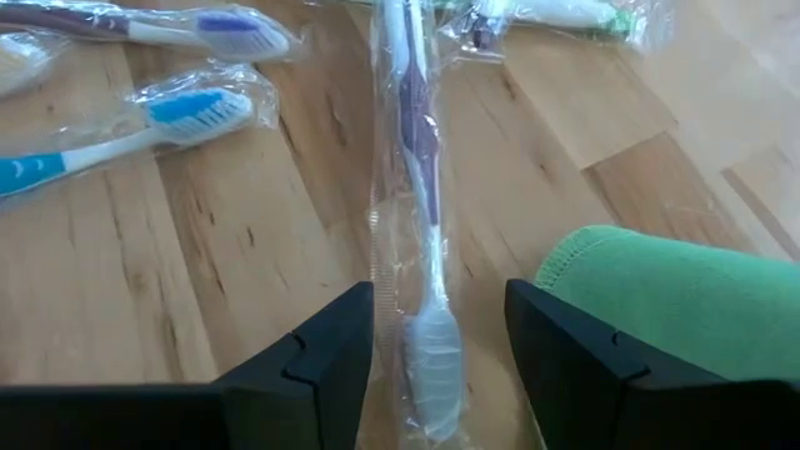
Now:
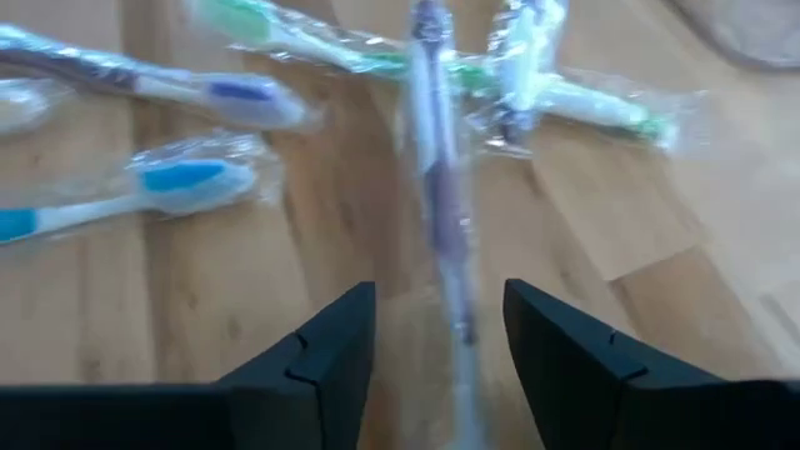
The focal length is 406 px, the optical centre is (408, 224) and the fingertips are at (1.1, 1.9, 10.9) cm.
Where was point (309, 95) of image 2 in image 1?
[291, 24]
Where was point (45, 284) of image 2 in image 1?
[82, 216]
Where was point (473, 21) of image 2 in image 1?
out of view
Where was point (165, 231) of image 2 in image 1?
[179, 161]
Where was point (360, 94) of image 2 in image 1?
[339, 18]
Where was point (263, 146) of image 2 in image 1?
[254, 74]
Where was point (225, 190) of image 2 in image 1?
[227, 118]
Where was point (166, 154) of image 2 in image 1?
[167, 87]
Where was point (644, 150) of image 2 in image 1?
[615, 48]
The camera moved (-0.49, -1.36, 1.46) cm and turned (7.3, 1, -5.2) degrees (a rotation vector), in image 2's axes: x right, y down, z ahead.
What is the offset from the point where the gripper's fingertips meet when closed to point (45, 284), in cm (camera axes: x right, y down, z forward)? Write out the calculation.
Match in image 1: (82, 216)
Lens distortion: small
Without the rotation = (82, 216) rotated by (-7.3, -1, 5.2) degrees = (70, 238)
Disparity in y = 238 - 284 = -46 px
Pixels from centre = 238 - 224 = 14 px
Depth = (focal length * move down - pixels from centre * move ahead) / disparity = (406 * (-1.36) - 14 * 1.46) / (-46) = (-552.16 - 20.44) / (-46) = -572.6 / (-46) = 12.4 cm
Right of the camera = (x - centre x) * depth / focal length = (45 - 408) * 12.4 / 406 = -11.1 cm
Down from the camera = (y - centre y) * depth / focal length = (284 - 224) * 12.4 / 406 = 1.8 cm
Offset = (right, down, depth) - fingertips = (-11.1, 1.8, 12.4) - (1.1, 1.9, 10.9) = (-12.2, -0.1, 1.5) cm
If I closed now, would that point be between the fingertips? no
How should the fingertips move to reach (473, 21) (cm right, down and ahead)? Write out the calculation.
Match in image 1: out of view, so can't triangulate
Depth: about 18.0 cm
Right of the camera = (x - centre x) * depth / focal length = (473 - 408) * 18.0 / 406 = 2.9 cm
Down from the camera = (y - centre y) * depth / focal length = (21 - 224) * 18.0 / 406 = -9.0 cm
Offset = (right, down, depth) - fingertips = (2.9, -9.0, 18.0) - (1.1, 1.9, 10.9) = (1.8, -10.9, 7.1) cm
If I closed now, would that point be between the fingertips? no
